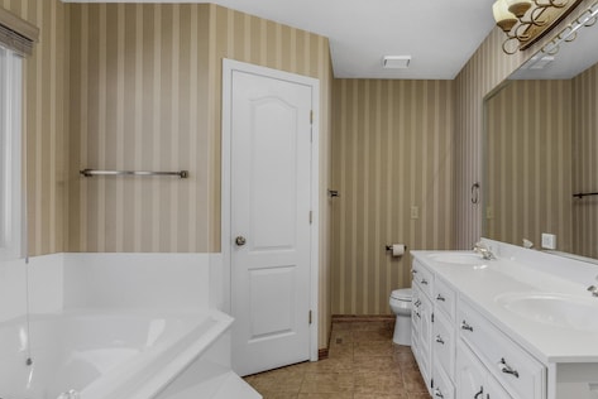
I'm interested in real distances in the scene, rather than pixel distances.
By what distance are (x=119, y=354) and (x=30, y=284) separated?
0.68 metres

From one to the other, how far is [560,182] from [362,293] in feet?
7.72

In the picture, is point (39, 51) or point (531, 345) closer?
point (531, 345)

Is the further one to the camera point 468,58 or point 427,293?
point 468,58

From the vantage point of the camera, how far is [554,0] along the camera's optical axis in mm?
1676

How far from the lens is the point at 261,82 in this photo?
264 cm

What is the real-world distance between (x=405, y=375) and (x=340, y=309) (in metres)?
1.27

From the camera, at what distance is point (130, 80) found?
8.27 feet

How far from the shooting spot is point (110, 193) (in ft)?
8.38

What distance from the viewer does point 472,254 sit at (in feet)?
8.70

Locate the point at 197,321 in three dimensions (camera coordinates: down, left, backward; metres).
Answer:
(0.61, 0.49, -2.07)

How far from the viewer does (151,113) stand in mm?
2521

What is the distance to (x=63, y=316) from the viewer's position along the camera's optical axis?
227cm

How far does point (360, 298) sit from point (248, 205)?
5.68 ft

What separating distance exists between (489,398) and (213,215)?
1.78 metres

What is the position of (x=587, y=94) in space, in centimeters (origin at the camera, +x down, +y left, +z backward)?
(-43, -118, -151)

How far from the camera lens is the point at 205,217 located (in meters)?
2.50

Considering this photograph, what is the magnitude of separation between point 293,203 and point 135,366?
1513 millimetres

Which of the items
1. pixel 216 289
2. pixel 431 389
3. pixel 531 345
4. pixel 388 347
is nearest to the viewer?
pixel 531 345

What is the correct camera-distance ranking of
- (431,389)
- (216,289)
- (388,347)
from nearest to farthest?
(431,389)
(216,289)
(388,347)

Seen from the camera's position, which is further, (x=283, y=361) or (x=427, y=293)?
(x=283, y=361)

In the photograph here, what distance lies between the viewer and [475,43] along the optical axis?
9.20 ft

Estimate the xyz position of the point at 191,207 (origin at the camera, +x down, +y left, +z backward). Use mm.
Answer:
(47, 643, -2515)
